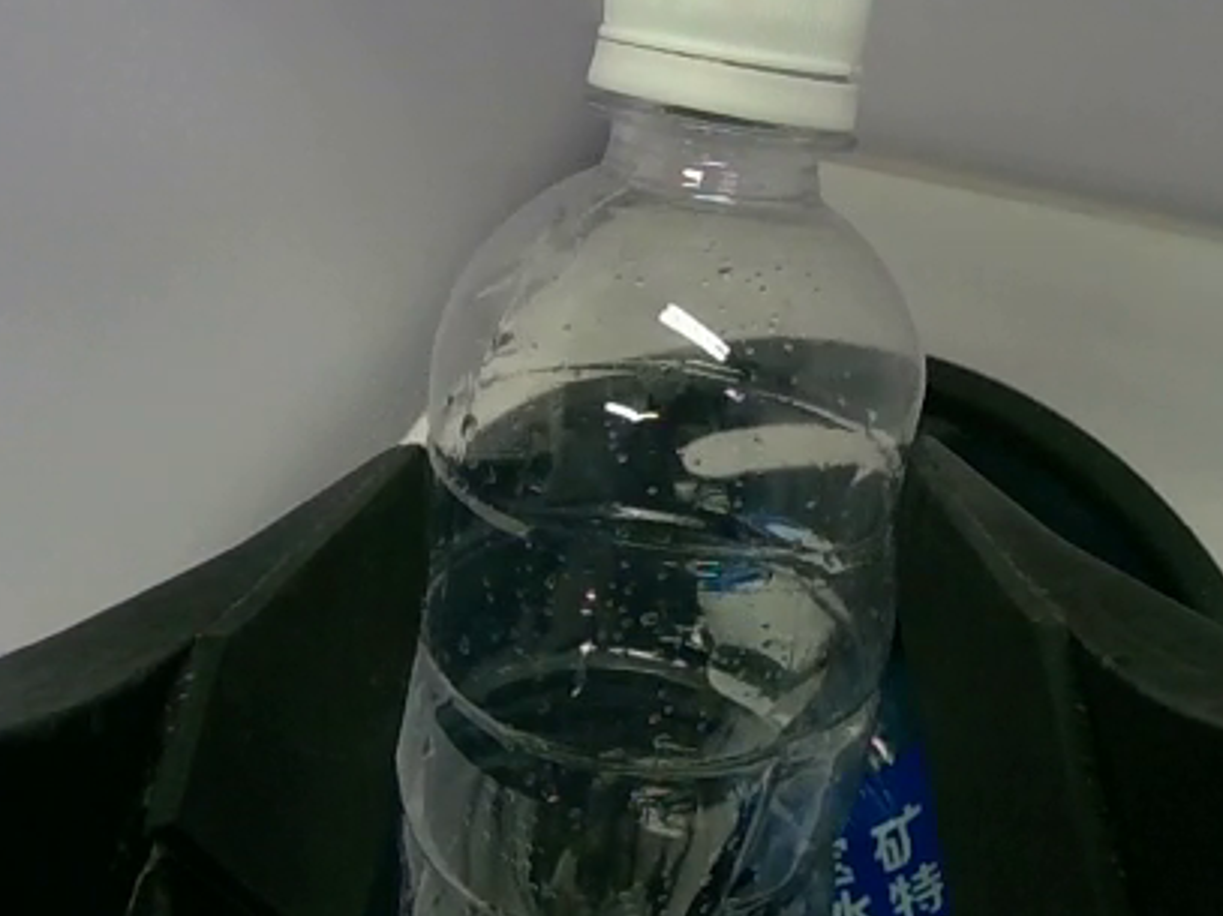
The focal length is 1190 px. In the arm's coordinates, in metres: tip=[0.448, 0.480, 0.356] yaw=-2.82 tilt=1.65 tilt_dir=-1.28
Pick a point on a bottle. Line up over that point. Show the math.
Bottle: at (680, 367)
Where the gripper would land: (661, 471)
Error right in the picture ≈ 0.011 m
Error up in the picture ≈ -0.008 m (measured in the arm's xy plane; from this camera angle, the point appears above the landing spot)
Picture right, in the arm's axes = (cos(yaw), sin(yaw)) = (cos(-2.82), sin(-2.82)) = (-0.949, -0.316)
Picture up, in the arm's axes = (-sin(yaw), cos(yaw)) = (0.316, -0.949)
Move = error right * picture right + error up * picture up = 0.011 * (-0.949, -0.316) + (-0.008) * (0.316, -0.949) = (-0.013, 0.004) m
Target = tip + move = (0.448, 0.480) + (-0.013, 0.004) = (0.435, 0.484) m
Distance to move = sqrt((-0.013)^2 + 0.004^2) = 0.014 m
Lined up to begin with (within 0.02 m)? 0.014 < 0.02, so yes
